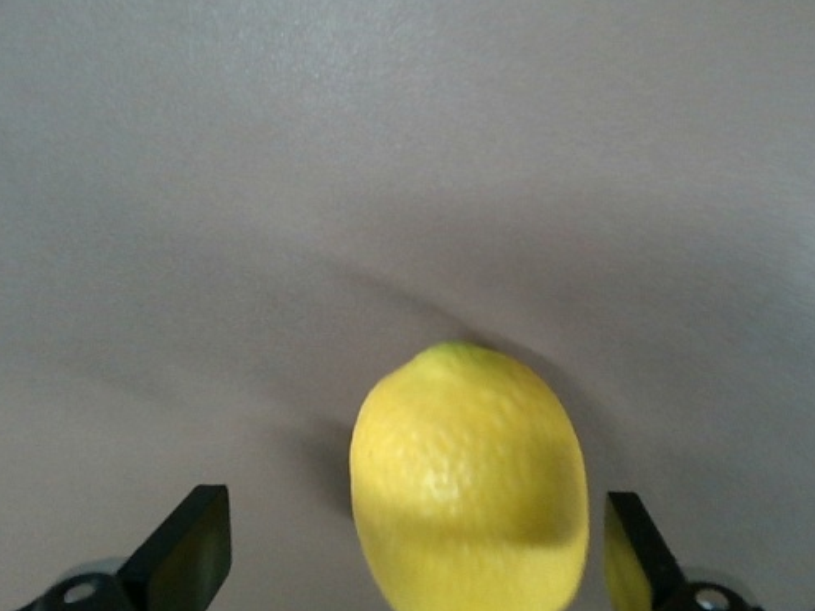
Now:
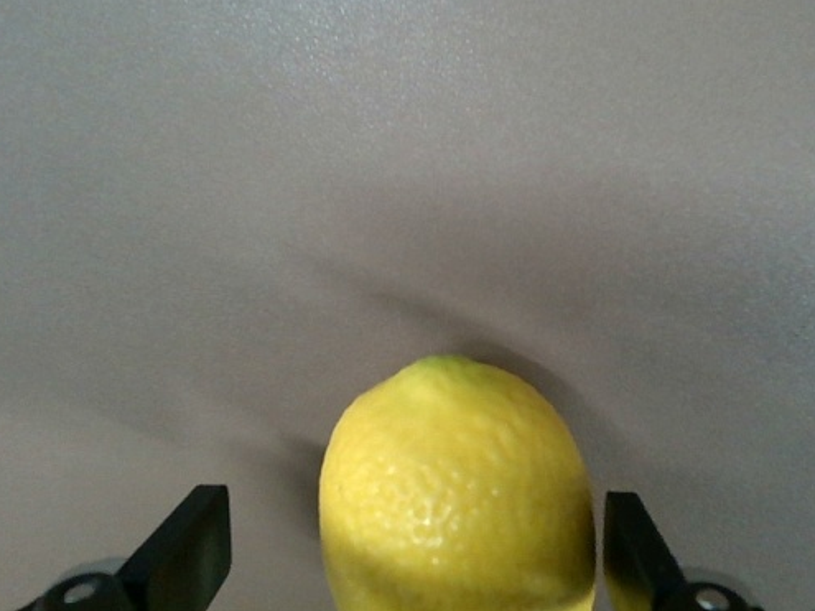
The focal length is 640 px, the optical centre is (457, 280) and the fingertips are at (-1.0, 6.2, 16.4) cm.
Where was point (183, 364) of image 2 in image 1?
[199, 354]
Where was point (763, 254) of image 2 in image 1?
[724, 249]
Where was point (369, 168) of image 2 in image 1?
[380, 184]
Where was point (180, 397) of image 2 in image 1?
[204, 385]
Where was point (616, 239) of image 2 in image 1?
[597, 241]
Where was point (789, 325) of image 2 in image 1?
[749, 309]
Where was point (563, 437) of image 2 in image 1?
[556, 409]
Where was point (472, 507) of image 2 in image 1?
[482, 464]
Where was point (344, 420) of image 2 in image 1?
[370, 398]
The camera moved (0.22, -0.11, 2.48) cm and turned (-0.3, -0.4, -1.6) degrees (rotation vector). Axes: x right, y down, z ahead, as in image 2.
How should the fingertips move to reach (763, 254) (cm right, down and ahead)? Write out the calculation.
Same point in image 1: (724, 249)
Lens distortion: small
With the camera's turn undone = (724, 249) rotated by (0.3, 0.4, 1.6) degrees = (730, 253)
Shift in x = 730 − 763 = -33 px
Pixels from centre = 730 − 457 = 273 px
Depth = (focal length × move right − pixels from centre × move ahead) / shift = (640 × 0.22 − 273 × 2.48) / (-33) = (140.8 − 677.04) / (-33) = -536.24 / (-33) = 16.2 cm
Right of the camera = (x − centre x) × depth / focal length = (763 − 457) × 16.2 / 640 = 7.7 cm
Down from the camera = (y − centre y) × depth / focal length = (254 − 280) × 16.2 / 640 = -0.7 cm
Offset = (right, down, depth) − fingertips = (7.7, -0.7, 16.2) − (-1.0, 6.2, 16.4) = (8.7, -6.9, -0.2) cm
Between the fingers? no
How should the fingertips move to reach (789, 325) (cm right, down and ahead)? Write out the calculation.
Same point in image 1: (749, 309)
Lens distortion: small
With the camera's turn undone = (749, 309) rotated by (0.3, 0.4, 1.6) degrees = (753, 314)
Shift in x = 753 − 789 = -36 px
Pixels from centre = 753 − 457 = 296 px
Depth = (focal length × move right − pixels from centre × move ahead) / shift = (640 × 0.22 − 296 × 2.48) / (-36) = (140.8 − 734.08) / (-36) = -593.28 / (-36) = 16.5 cm
Right of the camera = (x − centre x) × depth / focal length = (789 − 457) × 16.5 / 640 = 8.6 cm
Down from the camera = (y − centre y) × depth / focal length = (325 − 280) × 16.5 / 640 = 1.2 cm
Offset = (right, down, depth) − fingertips = (8.6, 1.2, 16.5) − (-1.0, 6.2, 16.4) = (9.6, -5.0, 0.1) cm
Between the fingers? no
